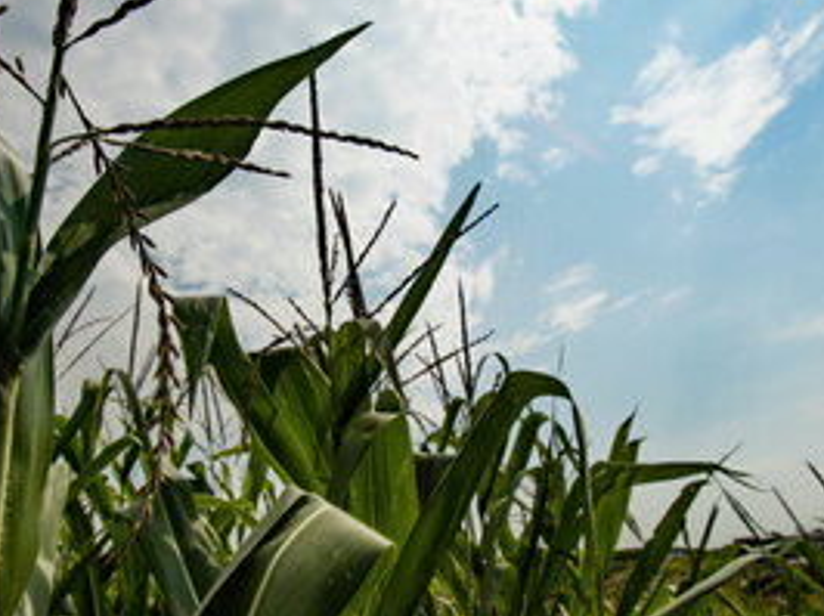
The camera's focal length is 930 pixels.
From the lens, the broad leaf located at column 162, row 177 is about 69.3 centimetres away.
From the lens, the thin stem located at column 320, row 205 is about 93.1 centimetres away.
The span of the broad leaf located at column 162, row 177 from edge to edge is 5.7 centimetres.
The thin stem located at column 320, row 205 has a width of 0.9 centimetres.
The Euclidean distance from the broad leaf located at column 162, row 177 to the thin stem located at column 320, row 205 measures 25.8 centimetres.
